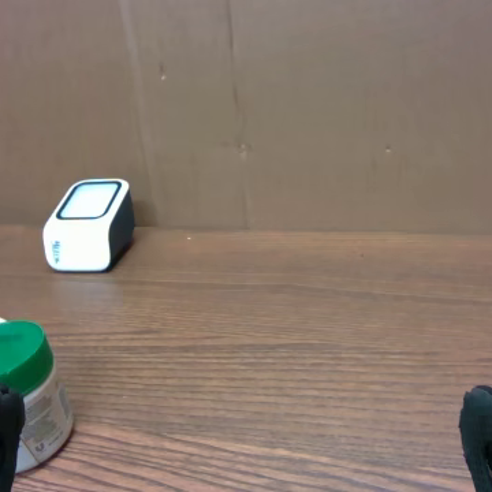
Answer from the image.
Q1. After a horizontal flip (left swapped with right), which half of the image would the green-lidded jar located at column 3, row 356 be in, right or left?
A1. right

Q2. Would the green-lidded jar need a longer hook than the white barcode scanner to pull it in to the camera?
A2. no

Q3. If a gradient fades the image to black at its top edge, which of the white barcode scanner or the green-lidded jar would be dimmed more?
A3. the white barcode scanner

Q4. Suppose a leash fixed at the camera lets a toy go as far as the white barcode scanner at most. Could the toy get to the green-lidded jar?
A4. yes

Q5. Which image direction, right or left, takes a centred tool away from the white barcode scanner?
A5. right

